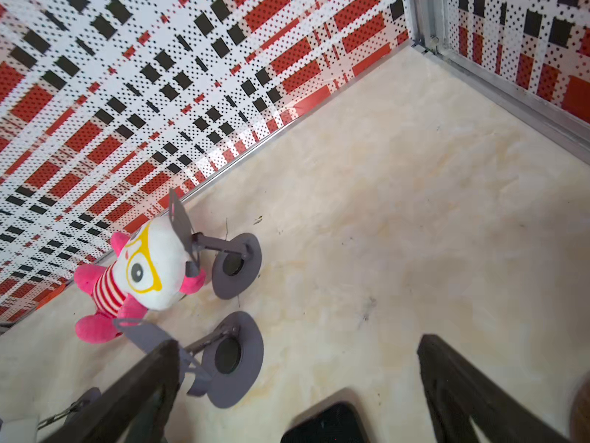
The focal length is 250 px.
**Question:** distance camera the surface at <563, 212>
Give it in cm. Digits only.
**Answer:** 18.1

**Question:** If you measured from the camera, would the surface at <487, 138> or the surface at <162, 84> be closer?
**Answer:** surface at <487, 138>

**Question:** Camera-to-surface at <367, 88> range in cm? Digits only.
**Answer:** 36.2

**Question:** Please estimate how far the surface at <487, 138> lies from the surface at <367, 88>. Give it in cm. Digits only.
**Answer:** 18.5

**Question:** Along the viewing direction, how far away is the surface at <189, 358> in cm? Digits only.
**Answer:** 20.7

